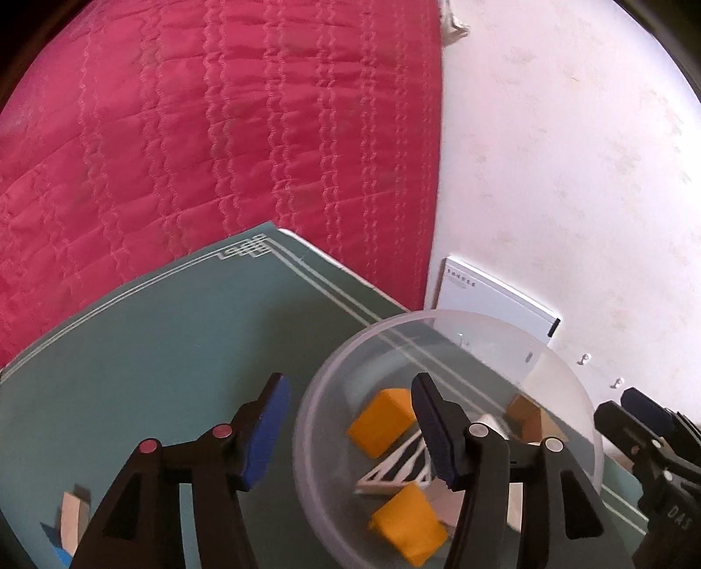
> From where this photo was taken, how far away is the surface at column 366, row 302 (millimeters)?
292 millimeters
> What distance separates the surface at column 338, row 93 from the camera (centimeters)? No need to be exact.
38 centimeters
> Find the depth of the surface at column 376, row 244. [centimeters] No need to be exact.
63 centimeters
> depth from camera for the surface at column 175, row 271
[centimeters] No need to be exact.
34 centimeters
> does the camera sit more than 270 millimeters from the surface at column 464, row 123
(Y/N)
Y
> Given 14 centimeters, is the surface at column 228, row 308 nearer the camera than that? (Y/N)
N
